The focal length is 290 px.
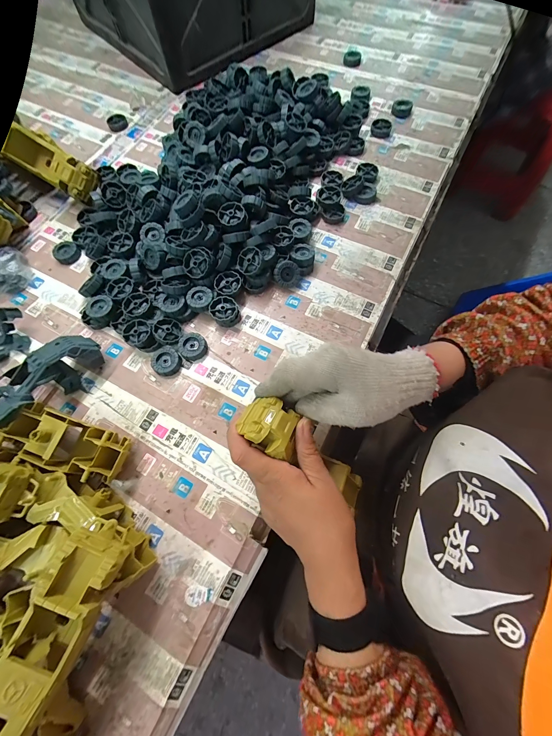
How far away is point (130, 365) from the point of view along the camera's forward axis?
403mm

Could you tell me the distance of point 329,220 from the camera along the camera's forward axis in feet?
1.571

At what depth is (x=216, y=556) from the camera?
0.319m

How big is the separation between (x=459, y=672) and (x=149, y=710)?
0.296m

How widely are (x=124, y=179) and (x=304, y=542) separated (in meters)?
0.625

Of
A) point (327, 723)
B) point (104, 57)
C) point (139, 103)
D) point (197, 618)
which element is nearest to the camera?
point (327, 723)

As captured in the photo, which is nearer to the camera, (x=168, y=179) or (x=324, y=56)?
(x=168, y=179)

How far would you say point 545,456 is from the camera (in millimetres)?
204

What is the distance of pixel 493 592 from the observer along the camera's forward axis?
19.0 cm

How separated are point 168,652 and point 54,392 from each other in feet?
1.104

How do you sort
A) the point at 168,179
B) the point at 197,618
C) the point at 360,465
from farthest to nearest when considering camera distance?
1. the point at 168,179
2. the point at 360,465
3. the point at 197,618

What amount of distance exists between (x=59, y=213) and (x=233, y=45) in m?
0.553

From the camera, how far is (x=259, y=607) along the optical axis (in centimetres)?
39.3

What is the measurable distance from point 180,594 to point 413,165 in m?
0.729

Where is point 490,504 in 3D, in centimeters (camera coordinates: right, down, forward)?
(17.3, 11.0, 23.0)

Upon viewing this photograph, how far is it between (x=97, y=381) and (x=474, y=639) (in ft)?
1.496

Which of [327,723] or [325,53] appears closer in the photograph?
[327,723]

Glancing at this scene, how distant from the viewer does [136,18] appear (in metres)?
0.562

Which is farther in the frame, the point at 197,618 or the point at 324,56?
the point at 324,56

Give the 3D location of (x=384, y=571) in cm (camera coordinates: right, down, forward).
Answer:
(12.1, 22.6, 31.7)

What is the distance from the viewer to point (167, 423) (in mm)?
372

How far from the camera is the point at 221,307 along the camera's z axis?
16.08 inches

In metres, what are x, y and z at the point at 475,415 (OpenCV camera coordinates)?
(0.179, 0.043, 0.257)
